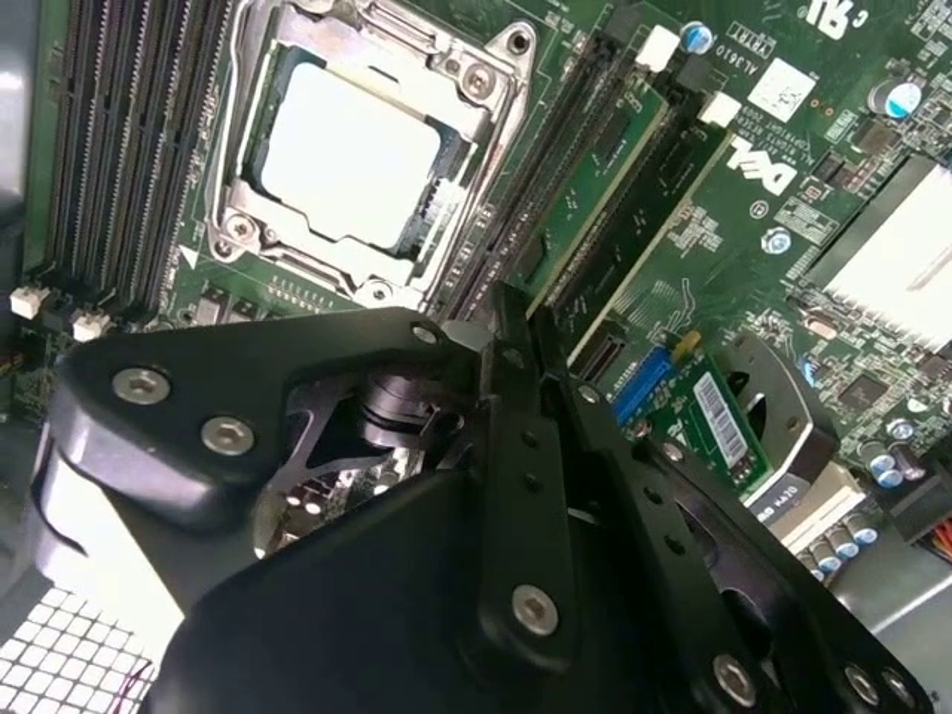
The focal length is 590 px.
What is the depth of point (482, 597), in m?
0.063
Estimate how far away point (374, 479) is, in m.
0.235
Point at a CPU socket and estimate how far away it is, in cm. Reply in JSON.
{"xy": [368, 140], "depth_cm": 16.0}
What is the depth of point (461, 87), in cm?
15.4
